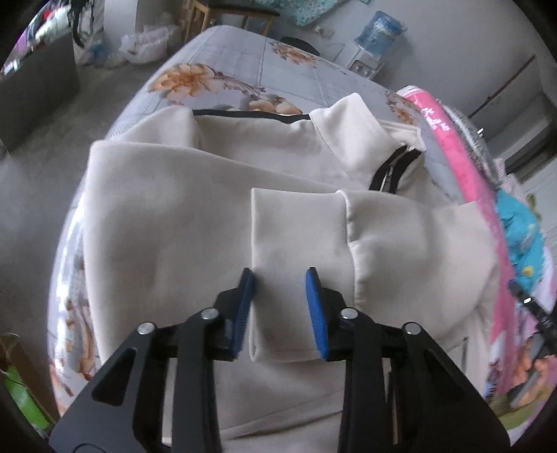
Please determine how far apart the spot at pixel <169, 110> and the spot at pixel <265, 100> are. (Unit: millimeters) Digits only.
120
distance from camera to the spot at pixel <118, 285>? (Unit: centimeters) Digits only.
8.1
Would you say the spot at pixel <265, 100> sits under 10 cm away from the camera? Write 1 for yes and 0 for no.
0
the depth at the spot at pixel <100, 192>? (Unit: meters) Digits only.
0.093
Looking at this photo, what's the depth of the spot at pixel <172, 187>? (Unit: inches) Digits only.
4.4
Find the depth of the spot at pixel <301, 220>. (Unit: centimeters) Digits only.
13.7
